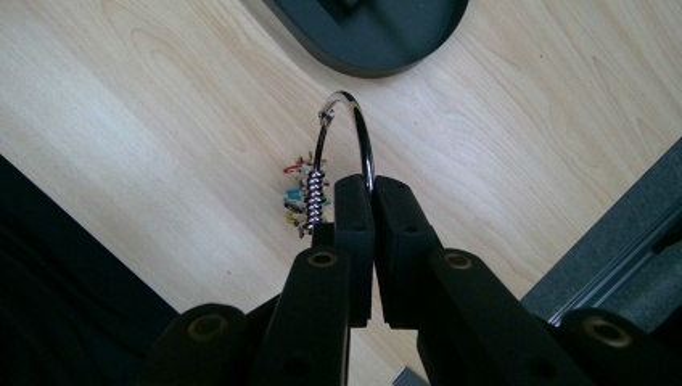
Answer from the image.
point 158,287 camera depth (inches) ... 11.3
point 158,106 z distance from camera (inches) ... 10.9
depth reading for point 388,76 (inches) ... 11.6
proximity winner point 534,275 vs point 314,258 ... point 314,258
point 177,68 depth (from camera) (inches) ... 10.8
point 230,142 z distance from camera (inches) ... 11.2
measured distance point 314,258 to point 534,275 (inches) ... 12.8
